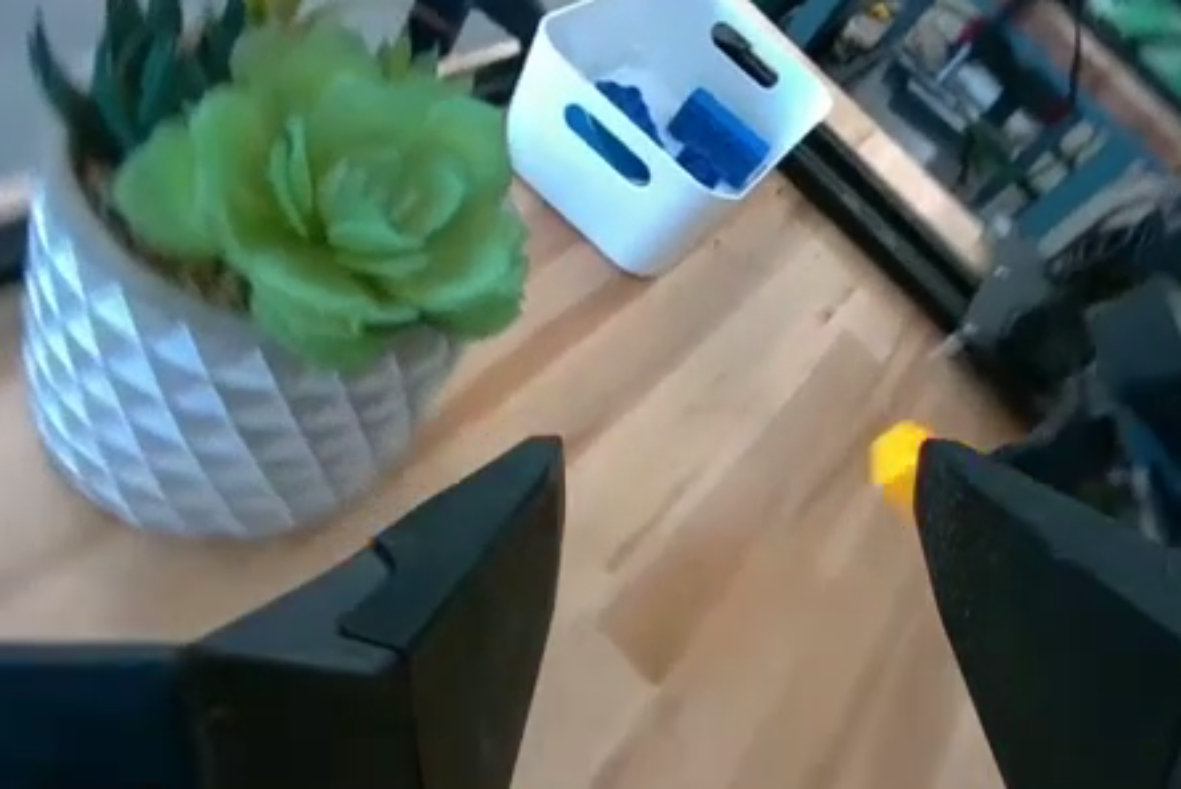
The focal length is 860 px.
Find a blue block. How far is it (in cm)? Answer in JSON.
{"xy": [720, 155], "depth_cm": 56.1}
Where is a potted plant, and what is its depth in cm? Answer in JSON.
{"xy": [279, 229], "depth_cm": 20.5}
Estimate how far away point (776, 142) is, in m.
0.580
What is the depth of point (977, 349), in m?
0.610
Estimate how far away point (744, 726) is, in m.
0.361
